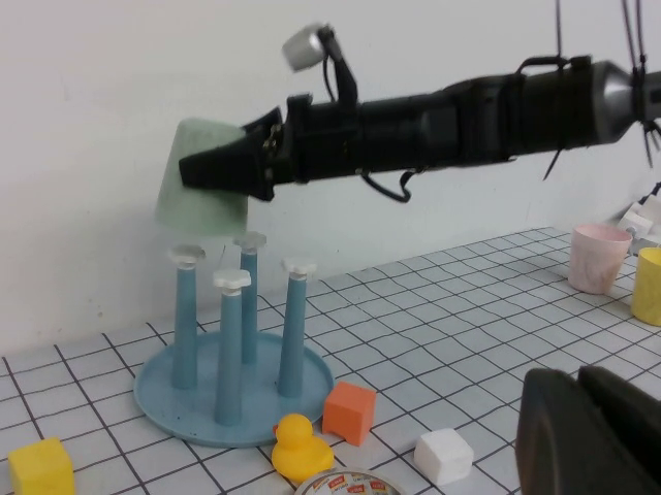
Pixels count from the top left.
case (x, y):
no case in view
pixel of the pink cup:
(598, 258)
the point at (162, 442) camera range (m):
0.545
